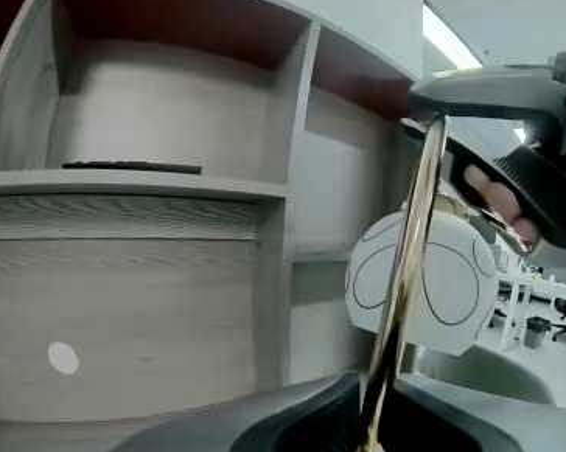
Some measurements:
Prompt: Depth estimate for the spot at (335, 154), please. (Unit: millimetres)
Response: 418 millimetres.

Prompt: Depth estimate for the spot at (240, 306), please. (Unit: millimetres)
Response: 371 millimetres.

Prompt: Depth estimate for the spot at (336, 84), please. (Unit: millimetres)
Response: 377 millimetres.

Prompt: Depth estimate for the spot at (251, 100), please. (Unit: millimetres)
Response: 370 millimetres.

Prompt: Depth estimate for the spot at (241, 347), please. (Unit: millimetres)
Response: 372 millimetres.

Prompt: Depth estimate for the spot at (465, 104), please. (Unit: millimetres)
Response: 88 millimetres.

